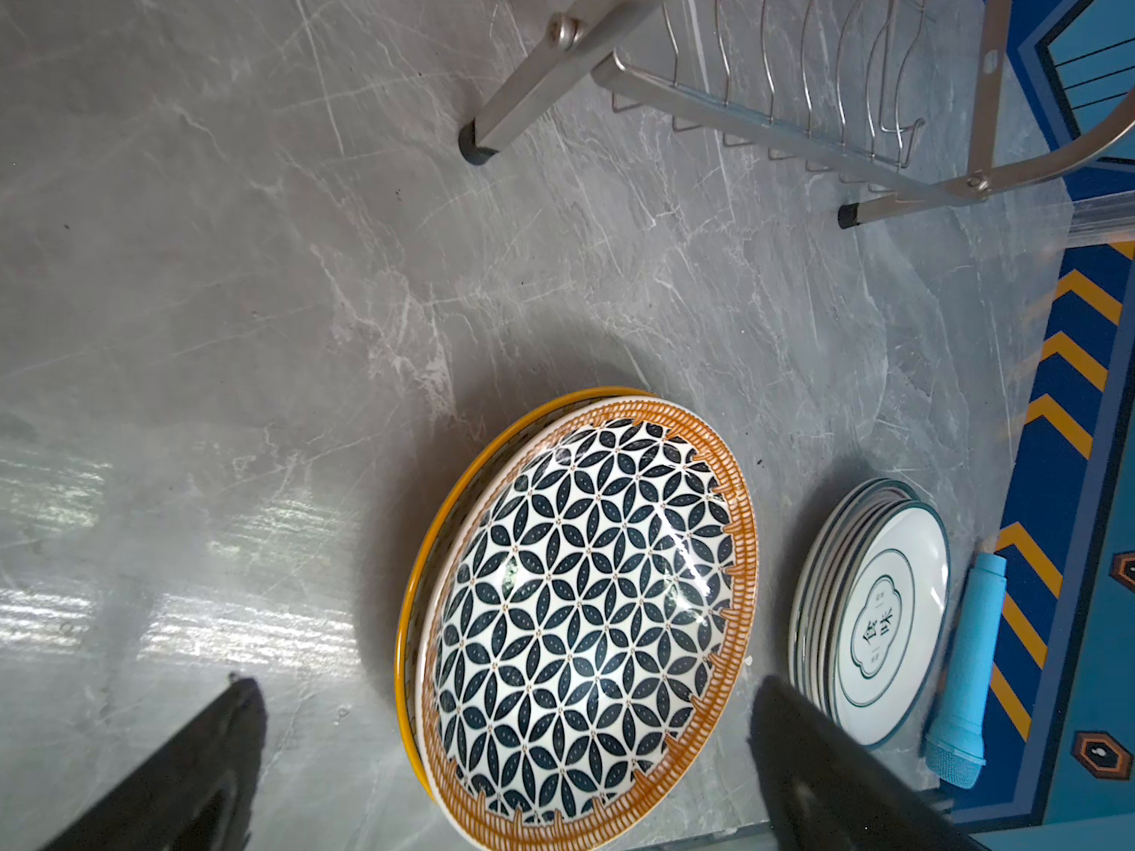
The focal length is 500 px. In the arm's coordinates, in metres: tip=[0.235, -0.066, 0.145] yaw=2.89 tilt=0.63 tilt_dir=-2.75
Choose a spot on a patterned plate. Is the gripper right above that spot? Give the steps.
Patterned plate: at (591, 604)
Going straight down, the gripper lands at: (339, 519)
Offset right in the image ≈ 0.126 m
Offset up in the image ≈ -0.060 m
Image right, in the arm's axes = (cos(yaw), sin(yaw)) = (cos(2.89), sin(2.89)) = (-0.969, 0.249)
Image up, in the arm's axes = (-sin(yaw), cos(yaw)) = (-0.249, -0.969)
Move = offset right * image right + offset up * image up = 0.126 * (-0.969, 0.249) + (-0.060) * (-0.249, -0.969) = (-0.107, 0.090) m
Target = tip + move = (0.235, -0.066) + (-0.107, 0.090) = (0.128, 0.024) m
Distance to move = sqrt((-0.107)^2 + 0.090^2) = 0.140 m
Lined up (within 0.02 m)? 0.140 >= 0.02, so no
